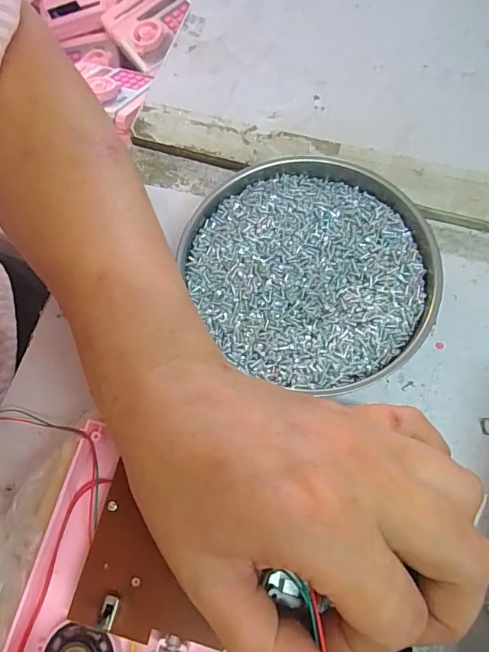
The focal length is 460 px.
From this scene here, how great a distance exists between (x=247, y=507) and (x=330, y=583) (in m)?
0.030

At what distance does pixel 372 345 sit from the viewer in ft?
0.780

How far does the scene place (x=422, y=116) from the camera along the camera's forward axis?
0.994 feet

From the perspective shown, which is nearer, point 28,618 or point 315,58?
point 28,618

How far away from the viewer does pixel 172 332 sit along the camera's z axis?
0.587 ft

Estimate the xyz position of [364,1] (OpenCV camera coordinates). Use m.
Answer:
(0.086, -0.234, 0.341)

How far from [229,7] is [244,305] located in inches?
9.36

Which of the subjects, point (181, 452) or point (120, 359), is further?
point (120, 359)

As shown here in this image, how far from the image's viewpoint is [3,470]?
0.234m

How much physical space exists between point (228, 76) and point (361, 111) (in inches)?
3.61

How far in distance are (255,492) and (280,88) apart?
10.72 inches

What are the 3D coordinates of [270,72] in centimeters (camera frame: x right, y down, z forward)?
(1.7, -17.1, 31.5)

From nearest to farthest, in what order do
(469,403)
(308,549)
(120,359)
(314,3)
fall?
(308,549) < (120,359) < (469,403) < (314,3)

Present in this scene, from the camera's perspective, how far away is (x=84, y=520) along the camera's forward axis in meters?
0.200

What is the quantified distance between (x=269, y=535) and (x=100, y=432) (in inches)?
4.14

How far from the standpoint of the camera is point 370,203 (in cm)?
26.7

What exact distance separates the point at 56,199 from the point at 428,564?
0.205m

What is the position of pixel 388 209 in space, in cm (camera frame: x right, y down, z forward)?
(8.1, -6.6, 26.4)

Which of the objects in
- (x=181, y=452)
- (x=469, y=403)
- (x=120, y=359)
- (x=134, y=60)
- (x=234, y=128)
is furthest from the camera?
(x=134, y=60)

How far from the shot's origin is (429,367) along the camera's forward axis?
0.818 feet

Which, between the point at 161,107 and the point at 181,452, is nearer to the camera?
the point at 181,452

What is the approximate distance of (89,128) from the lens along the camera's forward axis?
0.738 ft

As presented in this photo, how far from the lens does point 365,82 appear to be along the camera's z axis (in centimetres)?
31.3
